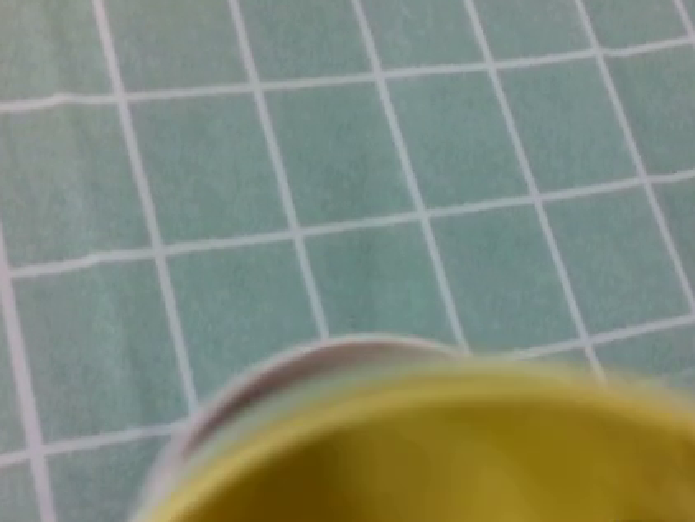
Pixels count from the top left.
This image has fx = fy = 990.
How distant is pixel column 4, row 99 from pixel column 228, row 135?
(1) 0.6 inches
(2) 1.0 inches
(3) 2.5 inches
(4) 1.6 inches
3
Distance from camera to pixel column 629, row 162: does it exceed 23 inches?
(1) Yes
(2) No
2
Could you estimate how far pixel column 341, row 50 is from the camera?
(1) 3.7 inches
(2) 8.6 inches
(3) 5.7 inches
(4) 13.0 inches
4
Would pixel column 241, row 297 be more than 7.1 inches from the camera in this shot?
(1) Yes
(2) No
1
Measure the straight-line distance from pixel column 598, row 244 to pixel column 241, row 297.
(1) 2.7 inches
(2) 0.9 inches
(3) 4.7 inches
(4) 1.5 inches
3
